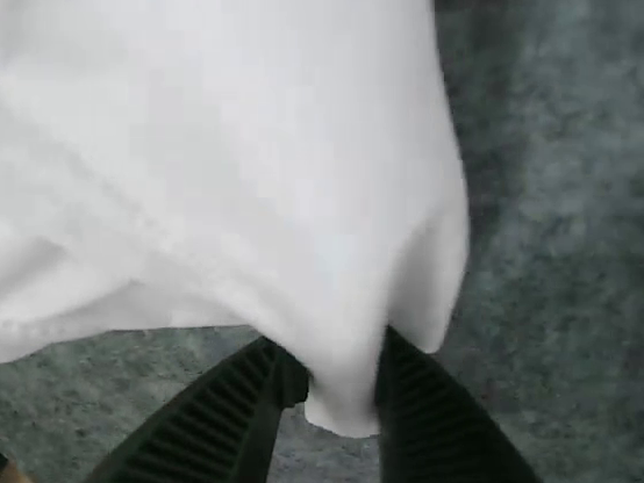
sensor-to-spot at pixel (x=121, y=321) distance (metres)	0.128
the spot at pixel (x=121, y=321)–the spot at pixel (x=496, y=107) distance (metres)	0.097
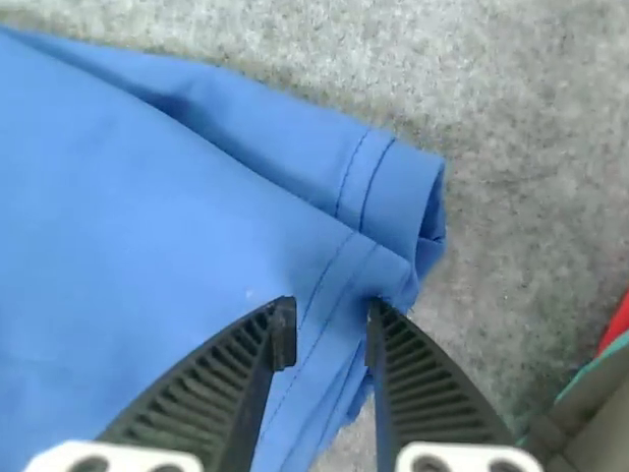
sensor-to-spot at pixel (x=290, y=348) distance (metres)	0.125
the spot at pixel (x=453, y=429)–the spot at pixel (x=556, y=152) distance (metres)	0.128
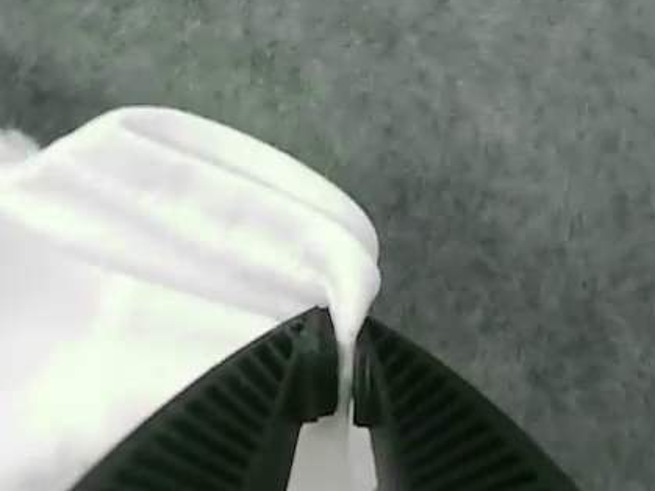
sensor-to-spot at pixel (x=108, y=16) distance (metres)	0.235
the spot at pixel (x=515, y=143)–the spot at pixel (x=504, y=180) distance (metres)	0.015
